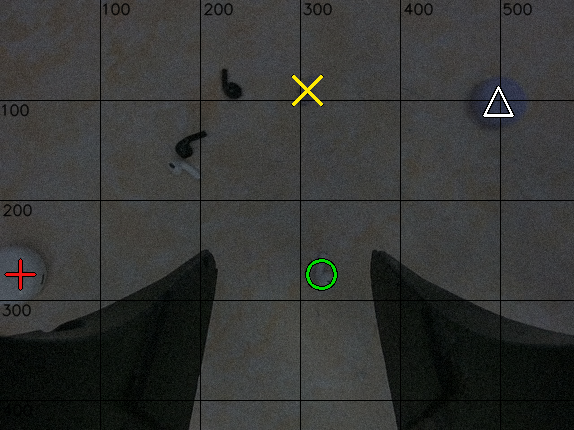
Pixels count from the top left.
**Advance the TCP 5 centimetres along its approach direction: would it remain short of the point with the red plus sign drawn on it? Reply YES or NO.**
YES

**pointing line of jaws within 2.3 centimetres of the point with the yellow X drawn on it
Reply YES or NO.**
NO

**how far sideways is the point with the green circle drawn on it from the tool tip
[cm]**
Around 2.5 centimetres right.

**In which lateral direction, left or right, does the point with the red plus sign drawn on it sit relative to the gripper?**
Looks like left.

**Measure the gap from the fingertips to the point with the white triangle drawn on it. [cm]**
29.5 centimetres away.

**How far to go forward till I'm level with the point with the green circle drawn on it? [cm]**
About 7.9 centimetres, forward only.

